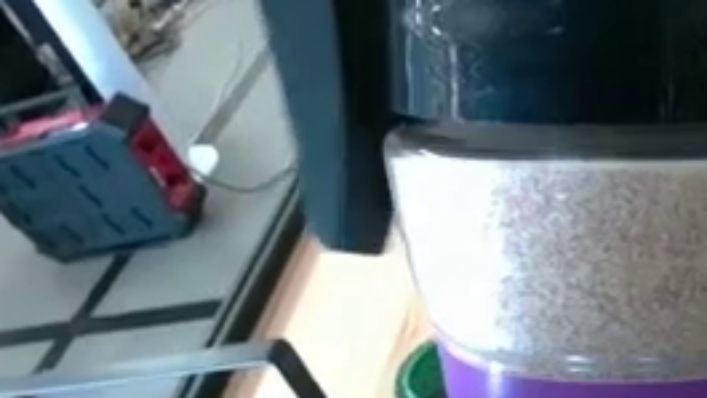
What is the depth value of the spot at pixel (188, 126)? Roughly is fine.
3.2 m.
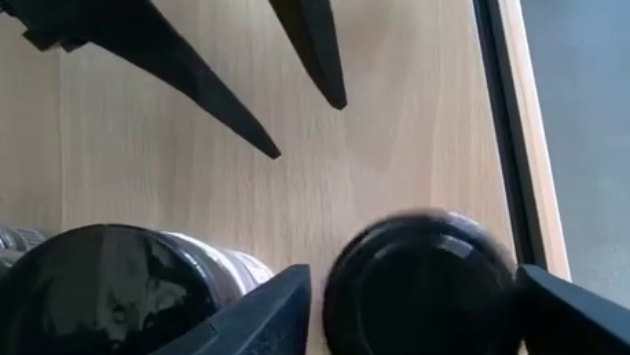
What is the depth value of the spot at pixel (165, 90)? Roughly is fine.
0.2 m.
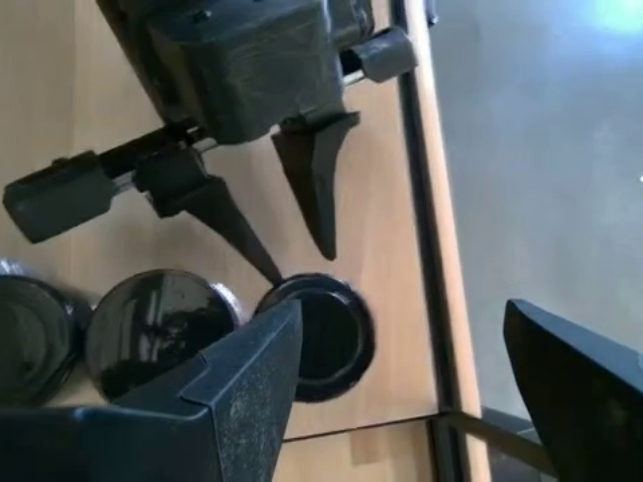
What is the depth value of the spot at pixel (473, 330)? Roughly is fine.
1.2 m.
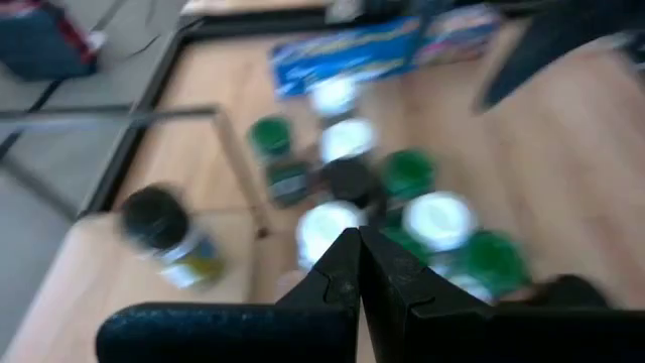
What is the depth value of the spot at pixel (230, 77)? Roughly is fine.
0.5 m.
